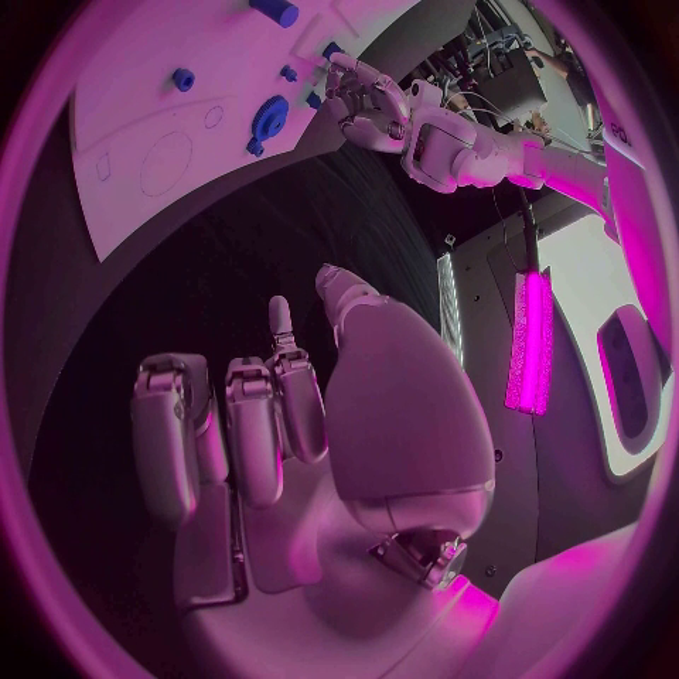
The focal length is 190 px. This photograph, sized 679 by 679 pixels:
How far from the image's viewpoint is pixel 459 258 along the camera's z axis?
2.27 m

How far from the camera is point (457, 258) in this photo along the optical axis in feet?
7.53

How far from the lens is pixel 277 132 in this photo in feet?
0.74

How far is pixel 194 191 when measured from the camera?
19.5cm

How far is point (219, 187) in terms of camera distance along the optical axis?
24.1 cm

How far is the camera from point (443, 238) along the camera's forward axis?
2423mm

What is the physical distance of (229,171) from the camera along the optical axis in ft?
0.76

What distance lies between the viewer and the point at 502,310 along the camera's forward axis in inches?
57.68

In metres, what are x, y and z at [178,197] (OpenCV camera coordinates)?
(-0.199, -0.146, 0.172)

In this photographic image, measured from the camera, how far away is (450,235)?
235.7 centimetres
